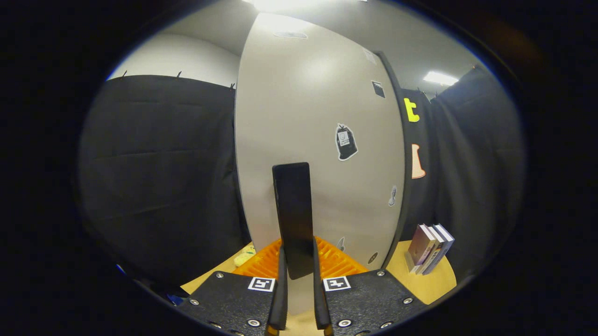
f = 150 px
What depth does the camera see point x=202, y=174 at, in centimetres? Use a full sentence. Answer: From the viewpoint of this photo, point x=202, y=174 is 91.9 centimetres away.
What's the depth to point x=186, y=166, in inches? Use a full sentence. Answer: Point x=186, y=166 is at a depth of 31.5 inches.
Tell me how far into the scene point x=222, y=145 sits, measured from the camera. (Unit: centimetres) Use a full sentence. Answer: From the viewpoint of this photo, point x=222, y=145 is 107.3 centimetres away.
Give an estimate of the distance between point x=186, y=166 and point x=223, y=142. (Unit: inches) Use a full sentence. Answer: Point x=186, y=166 and point x=223, y=142 sit about 15.1 inches from each other.
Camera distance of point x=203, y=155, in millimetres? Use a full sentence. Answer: Relative to the camera, point x=203, y=155 sits at a depth of 930 millimetres.
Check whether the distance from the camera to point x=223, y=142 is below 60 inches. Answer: yes
